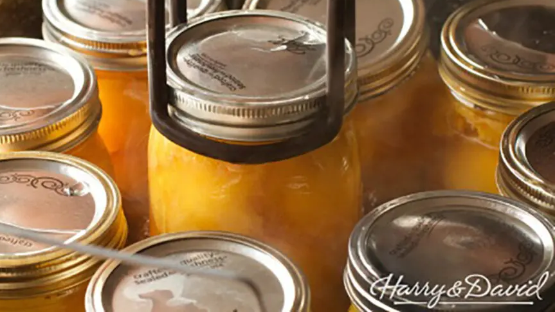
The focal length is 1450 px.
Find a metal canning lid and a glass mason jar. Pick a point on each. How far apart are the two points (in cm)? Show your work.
Metal canning lid: at (200, 288), depth ≈ 48.1 cm
Glass mason jar: at (258, 110), depth ≈ 50.7 cm
Gap across the image ≈ 6.2 cm
Depth gap = 50.7 − 48.1 = 2.6 cm
Straight-line distance = √(gap across the image² + depth gap²) = √(6.2² + 2.6²) = 6.7 cm
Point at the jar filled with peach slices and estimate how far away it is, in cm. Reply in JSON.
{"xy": [119, 53], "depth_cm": 62.6}
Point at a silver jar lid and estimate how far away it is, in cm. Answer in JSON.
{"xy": [17, 207], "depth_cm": 53.1}
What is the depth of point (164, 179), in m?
0.548
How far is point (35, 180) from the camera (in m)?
0.545
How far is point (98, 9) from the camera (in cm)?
66.3
